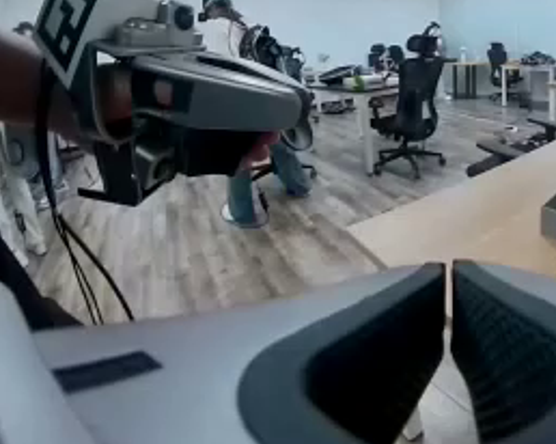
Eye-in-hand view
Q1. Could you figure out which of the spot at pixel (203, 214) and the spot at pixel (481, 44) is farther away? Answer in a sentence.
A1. That's the spot at pixel (481, 44).

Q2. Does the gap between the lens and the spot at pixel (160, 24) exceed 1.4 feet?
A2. Nope.

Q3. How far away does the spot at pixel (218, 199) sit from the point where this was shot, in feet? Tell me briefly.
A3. About 9.7 feet.

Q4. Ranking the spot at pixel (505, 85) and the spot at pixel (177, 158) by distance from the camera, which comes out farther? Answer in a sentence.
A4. I think the spot at pixel (505, 85).

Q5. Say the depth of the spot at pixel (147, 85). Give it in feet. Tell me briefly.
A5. 0.6 feet from the camera.

